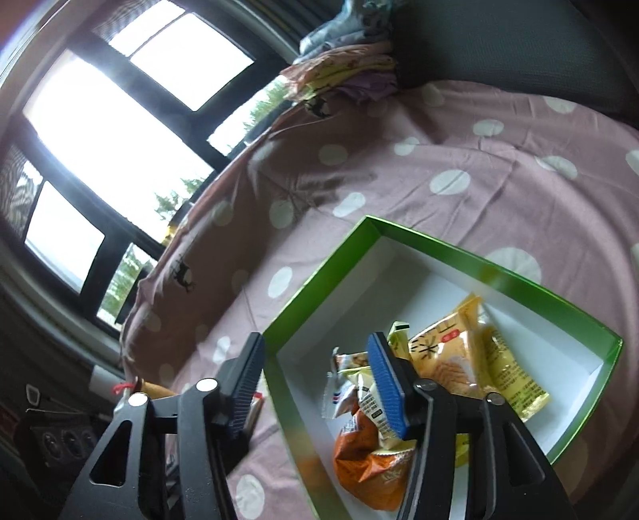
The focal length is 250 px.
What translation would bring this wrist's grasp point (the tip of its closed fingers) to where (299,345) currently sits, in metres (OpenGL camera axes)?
(-0.023, -0.051, -0.165)

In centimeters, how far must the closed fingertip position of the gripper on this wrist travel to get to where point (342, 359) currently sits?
8.6

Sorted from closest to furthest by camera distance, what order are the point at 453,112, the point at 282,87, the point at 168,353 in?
the point at 453,112
the point at 168,353
the point at 282,87

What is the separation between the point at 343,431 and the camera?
156 mm

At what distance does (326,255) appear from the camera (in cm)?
40.1

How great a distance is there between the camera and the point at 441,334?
162 mm

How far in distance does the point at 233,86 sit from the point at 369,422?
140.7 cm

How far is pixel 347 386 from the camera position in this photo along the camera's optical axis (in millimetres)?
185

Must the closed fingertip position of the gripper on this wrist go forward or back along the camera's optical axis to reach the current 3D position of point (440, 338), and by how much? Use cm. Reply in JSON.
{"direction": "forward", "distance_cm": 3.2}

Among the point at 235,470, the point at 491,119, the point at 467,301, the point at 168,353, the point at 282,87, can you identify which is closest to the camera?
the point at 467,301

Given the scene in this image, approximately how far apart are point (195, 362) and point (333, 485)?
50.3 cm

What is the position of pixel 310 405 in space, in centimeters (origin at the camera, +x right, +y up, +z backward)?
(-0.8, -14.0, -23.8)

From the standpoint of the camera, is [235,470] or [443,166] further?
[443,166]

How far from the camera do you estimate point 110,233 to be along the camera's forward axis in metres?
0.929

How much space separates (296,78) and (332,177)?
1.121 feet

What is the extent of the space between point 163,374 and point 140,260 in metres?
0.832

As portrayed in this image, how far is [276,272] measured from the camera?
49.1 centimetres

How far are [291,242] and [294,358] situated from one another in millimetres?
274

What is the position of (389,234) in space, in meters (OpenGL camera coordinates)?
(0.077, 0.042, -0.254)

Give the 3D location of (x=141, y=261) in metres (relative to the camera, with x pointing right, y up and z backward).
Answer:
(-0.992, 0.068, -1.138)

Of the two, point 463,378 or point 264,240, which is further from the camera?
point 264,240

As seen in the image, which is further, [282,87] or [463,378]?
[282,87]

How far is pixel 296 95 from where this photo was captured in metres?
0.576

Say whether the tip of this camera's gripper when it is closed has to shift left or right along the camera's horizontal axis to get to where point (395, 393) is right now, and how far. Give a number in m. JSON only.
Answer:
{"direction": "right", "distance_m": 0.024}

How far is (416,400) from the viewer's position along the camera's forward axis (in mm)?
66

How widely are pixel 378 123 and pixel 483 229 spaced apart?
428mm

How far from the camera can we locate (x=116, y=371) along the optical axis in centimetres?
96.7
